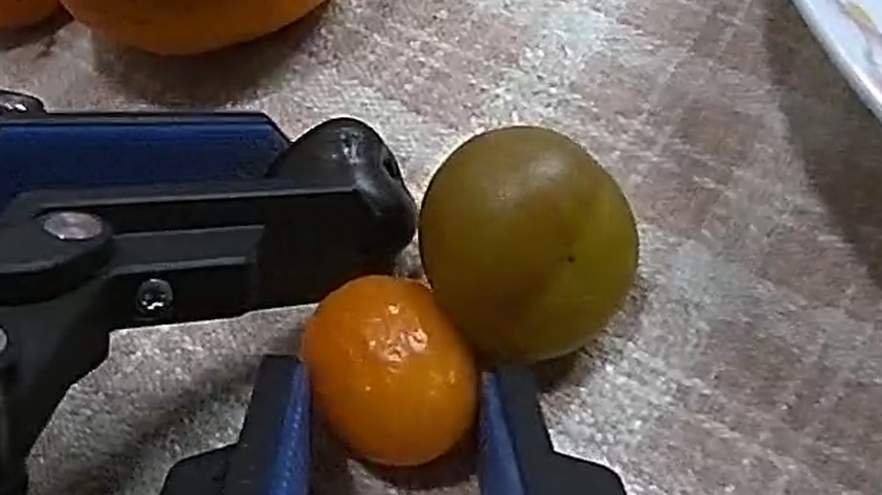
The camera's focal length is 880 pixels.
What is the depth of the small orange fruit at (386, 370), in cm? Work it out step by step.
Real size ≈ 2.8 cm
Opposite edges: (335, 292), (443, 457)
Apparent size = √((443 - 335)² + (457 - 292)²) = 197 px
Distance from the camera = focal length × real size / apparent size = 880 × 2.8 / 197 = 12.5 cm
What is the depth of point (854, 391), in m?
0.117
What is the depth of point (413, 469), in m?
0.124
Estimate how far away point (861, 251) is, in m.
0.130
